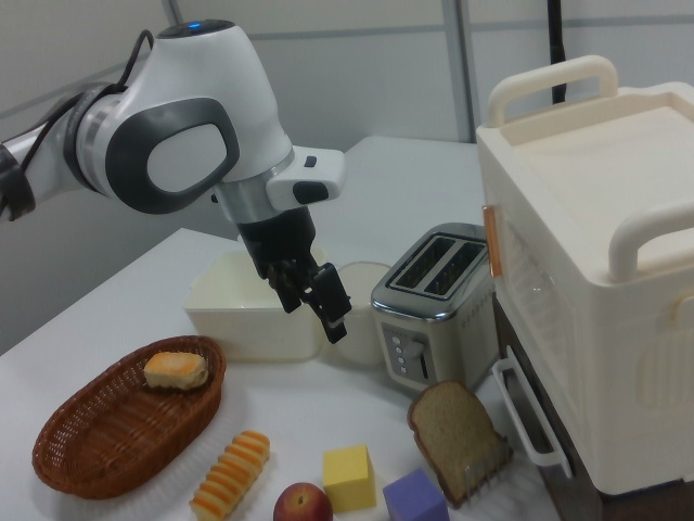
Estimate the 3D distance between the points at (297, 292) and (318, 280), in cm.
5.1
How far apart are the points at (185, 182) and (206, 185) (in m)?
0.024
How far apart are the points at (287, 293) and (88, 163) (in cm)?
29.5
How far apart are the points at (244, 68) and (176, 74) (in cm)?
5.9
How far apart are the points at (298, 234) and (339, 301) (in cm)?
8.3
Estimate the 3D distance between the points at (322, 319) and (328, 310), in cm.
3.0
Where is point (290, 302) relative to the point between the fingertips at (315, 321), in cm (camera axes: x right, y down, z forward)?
-3.1, -2.1, 2.4
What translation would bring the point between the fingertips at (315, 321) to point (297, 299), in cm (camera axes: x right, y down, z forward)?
-2.2, -2.4, 3.0
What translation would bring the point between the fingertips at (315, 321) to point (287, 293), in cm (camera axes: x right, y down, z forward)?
-3.3, -3.2, 1.8
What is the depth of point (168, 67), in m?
0.537
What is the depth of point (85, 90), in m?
0.610
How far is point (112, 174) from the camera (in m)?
0.523
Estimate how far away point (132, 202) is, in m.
0.538
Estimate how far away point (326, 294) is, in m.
0.660
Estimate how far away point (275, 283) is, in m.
0.752
